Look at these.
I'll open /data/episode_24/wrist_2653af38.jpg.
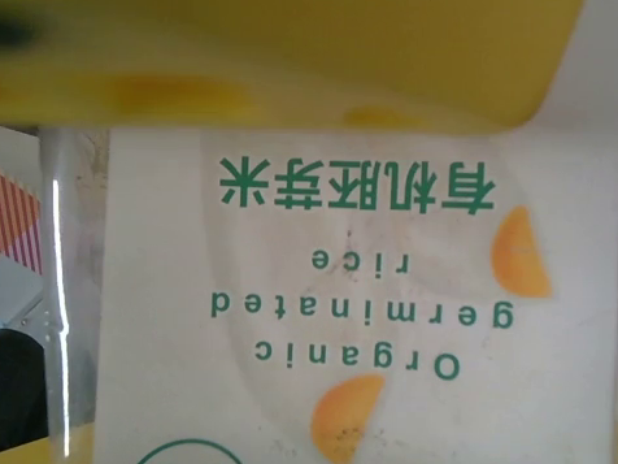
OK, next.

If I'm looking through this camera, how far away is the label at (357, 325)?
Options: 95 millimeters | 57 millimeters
57 millimeters
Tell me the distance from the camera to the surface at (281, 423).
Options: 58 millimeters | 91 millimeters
58 millimeters
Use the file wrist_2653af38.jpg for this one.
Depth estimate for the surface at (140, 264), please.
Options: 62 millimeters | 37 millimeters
62 millimeters
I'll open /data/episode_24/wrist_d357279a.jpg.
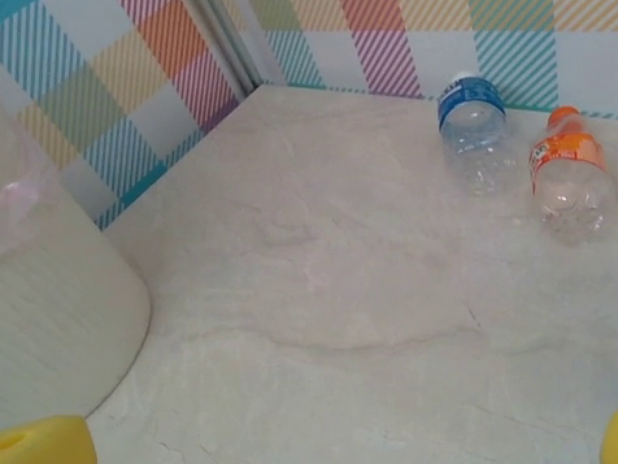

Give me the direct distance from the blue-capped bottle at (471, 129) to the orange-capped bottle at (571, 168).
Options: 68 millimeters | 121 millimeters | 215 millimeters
121 millimeters
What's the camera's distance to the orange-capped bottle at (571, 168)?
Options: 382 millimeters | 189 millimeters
382 millimeters
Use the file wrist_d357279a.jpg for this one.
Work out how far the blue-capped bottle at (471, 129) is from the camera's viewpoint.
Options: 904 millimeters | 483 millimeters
483 millimeters
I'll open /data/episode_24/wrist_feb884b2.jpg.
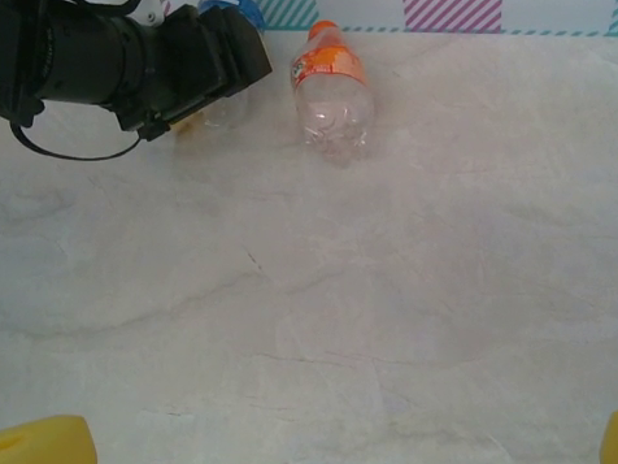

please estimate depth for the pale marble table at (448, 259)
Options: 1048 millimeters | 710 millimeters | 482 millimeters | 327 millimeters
327 millimeters
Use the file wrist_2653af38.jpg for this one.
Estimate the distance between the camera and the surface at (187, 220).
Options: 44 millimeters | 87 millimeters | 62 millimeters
62 millimeters
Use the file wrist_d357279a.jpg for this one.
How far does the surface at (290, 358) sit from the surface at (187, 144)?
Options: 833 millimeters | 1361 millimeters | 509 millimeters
509 millimeters
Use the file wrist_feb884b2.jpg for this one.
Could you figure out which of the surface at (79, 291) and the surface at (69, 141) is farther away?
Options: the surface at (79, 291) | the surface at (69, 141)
the surface at (69, 141)
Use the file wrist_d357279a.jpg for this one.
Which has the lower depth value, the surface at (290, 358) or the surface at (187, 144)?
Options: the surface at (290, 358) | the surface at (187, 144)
the surface at (290, 358)
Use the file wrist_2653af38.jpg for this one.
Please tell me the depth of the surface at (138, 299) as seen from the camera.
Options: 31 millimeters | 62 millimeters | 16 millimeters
62 millimeters
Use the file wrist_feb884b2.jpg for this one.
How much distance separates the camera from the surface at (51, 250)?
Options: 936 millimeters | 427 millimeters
427 millimeters
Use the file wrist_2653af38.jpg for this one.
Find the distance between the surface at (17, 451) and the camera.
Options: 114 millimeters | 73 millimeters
73 millimeters
